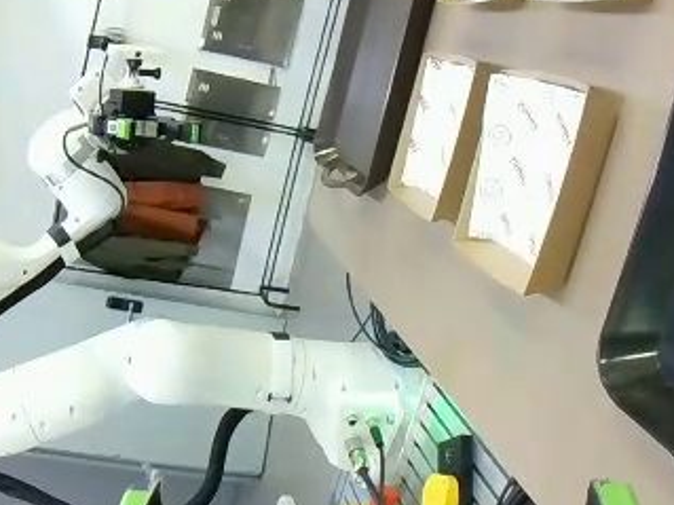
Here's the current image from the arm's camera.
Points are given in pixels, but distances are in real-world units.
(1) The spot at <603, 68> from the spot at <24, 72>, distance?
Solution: My estimate is 412.5 centimetres.
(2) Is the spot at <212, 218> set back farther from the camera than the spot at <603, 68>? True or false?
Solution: True.
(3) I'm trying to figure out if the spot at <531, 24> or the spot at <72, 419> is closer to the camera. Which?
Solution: The spot at <531, 24>, by the look of it.
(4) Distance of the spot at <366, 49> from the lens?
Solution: Depth: 102.9 centimetres.
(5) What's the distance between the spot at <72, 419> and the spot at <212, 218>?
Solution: Just about 355.0 centimetres.
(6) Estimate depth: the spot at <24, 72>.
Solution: The depth is 401.8 centimetres.
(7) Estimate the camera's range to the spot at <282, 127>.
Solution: I'd say 443.0 centimetres.
